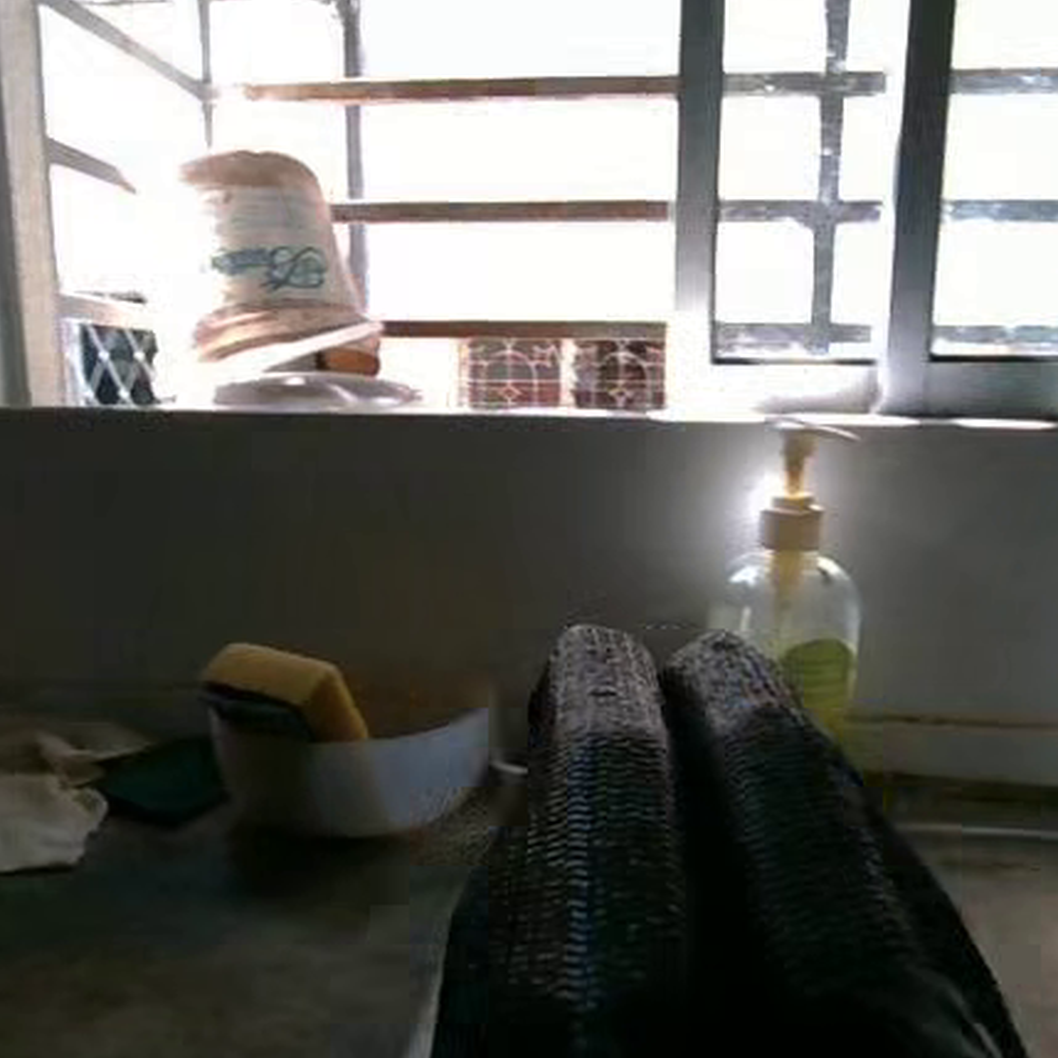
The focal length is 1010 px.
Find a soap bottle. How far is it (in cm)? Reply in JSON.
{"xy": [787, 617], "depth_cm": 46.1}
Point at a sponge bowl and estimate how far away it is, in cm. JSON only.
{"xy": [346, 753], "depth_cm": 43.6}
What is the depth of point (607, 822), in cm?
6.6
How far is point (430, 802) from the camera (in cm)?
46.3
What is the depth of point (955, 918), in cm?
6.2
